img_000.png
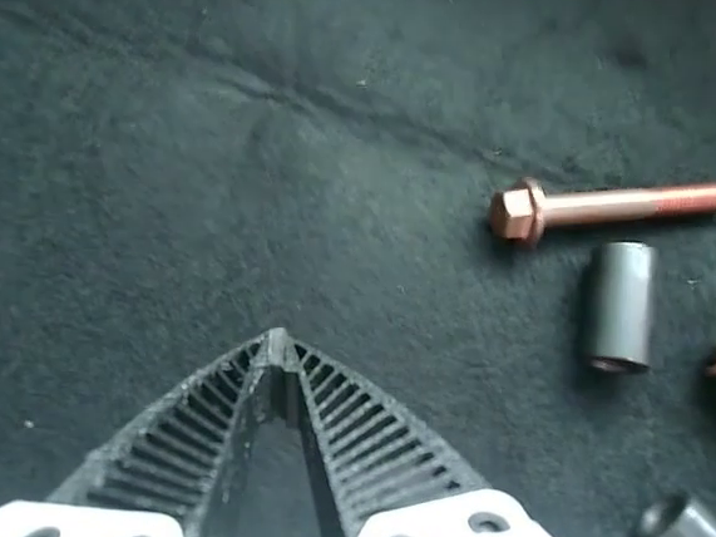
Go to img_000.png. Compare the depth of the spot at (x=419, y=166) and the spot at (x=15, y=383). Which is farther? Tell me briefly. the spot at (x=419, y=166)
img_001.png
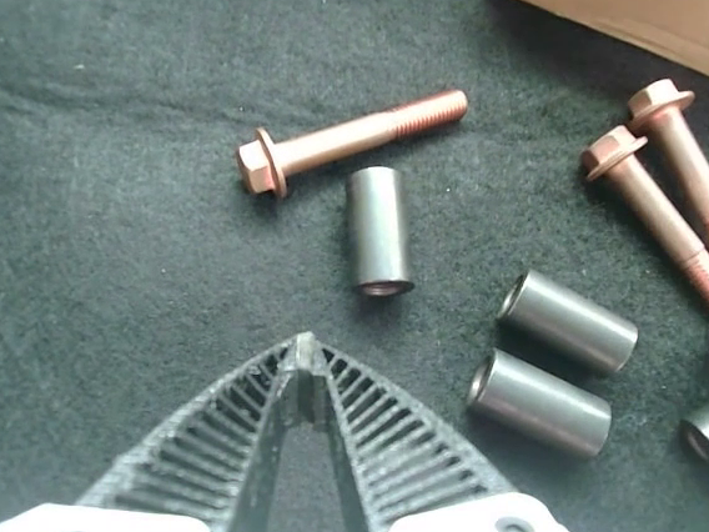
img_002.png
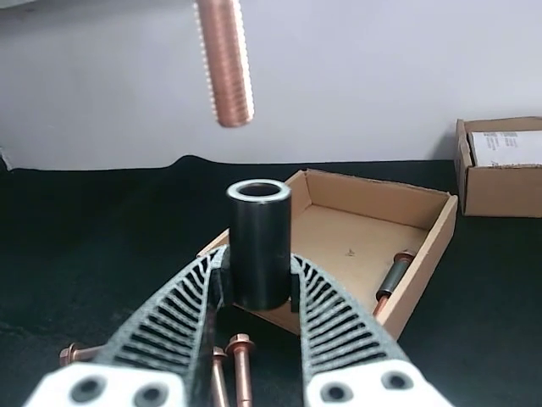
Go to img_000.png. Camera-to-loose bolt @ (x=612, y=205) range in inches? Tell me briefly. The depth is 6.5 inches.
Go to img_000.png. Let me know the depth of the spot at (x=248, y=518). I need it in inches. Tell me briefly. Somewhere near 5.6 inches.
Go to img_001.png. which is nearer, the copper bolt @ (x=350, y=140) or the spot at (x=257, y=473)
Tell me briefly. The spot at (x=257, y=473) is closest.
